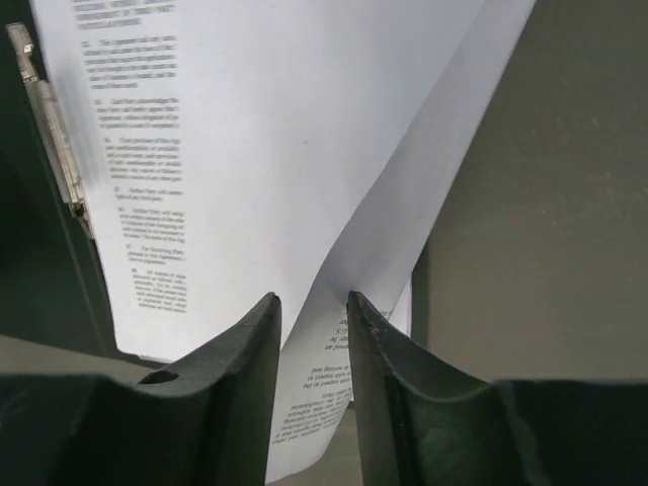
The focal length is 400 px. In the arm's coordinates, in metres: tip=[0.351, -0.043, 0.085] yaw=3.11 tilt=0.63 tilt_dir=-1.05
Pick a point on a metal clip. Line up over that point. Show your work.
Metal clip: pixel (38, 90)
Where the gripper would land: (362, 244)
Error right in the picture ~ -0.180 m
Error up in the picture ~ 0.075 m
Picture right, in the arm's axes = (cos(yaw), sin(yaw)) = (cos(3.11), sin(3.11)) = (-1.000, 0.032)
Picture up, in the arm's axes = (-sin(yaw), cos(yaw)) = (-0.032, -1.000)
Move = error right * picture right + error up * picture up = -0.180 * (-1.000, 0.032) + 0.075 * (-0.032, -1.000) = (0.178, -0.081) m
Goal = tip + move = (0.351, -0.043) + (0.178, -0.081) = (0.529, -0.124) m
Distance to move = sqrt(0.178**2 + (-0.081)**2) = 0.196 m
Already lined up (within 0.02 m)? 0.196 >= 0.02, so no
